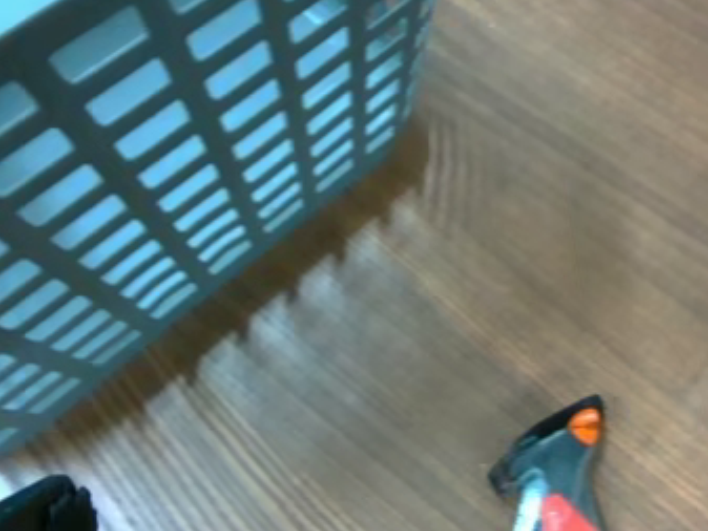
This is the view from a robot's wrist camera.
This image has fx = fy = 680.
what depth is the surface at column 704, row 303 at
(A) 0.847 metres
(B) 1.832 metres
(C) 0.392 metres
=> C
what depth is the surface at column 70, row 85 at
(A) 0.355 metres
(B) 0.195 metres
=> B
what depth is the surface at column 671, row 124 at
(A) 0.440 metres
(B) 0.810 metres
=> A
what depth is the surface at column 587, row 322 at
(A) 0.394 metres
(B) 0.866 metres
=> A
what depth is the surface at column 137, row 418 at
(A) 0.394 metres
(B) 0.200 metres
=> A
